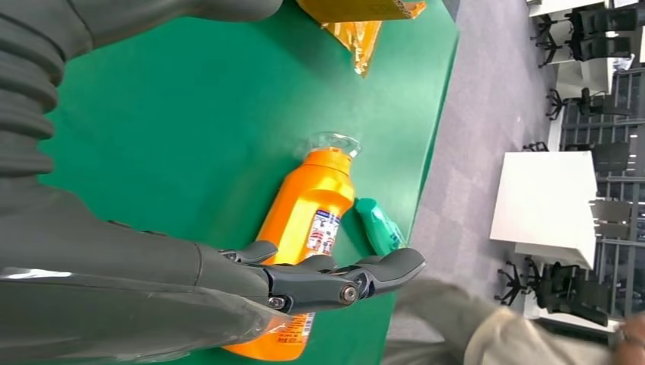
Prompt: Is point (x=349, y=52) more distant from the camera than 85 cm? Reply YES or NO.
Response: NO

